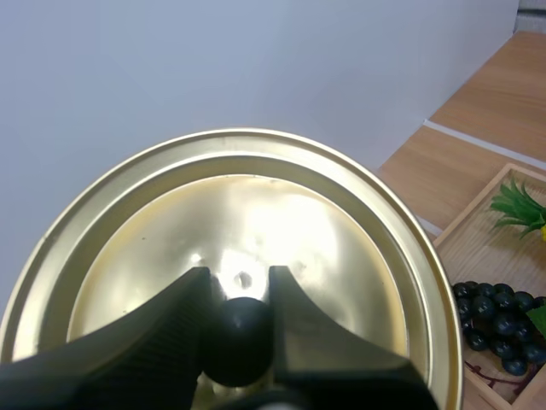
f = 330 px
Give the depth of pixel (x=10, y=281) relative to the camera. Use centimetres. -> It's roughly 26.2 cm from the lens.
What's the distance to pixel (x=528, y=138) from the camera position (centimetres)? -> Close to 47.6 cm.
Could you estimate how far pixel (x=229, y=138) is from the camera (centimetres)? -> Approximately 15.0 cm.
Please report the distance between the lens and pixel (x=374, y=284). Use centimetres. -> Its depth is about 14.4 cm.
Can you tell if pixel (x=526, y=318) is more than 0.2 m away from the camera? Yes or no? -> yes
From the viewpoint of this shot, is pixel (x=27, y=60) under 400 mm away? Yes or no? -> yes
